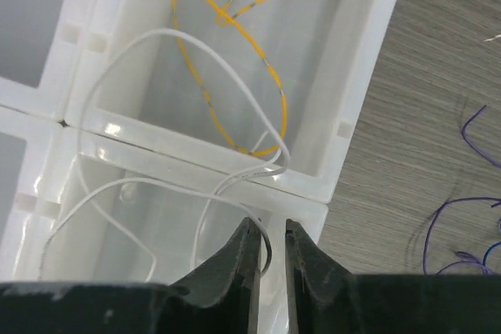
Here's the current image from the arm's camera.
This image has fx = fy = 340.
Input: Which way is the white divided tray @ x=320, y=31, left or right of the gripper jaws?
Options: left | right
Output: right
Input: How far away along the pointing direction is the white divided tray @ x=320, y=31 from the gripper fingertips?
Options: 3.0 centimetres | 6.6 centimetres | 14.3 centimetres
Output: 14.3 centimetres
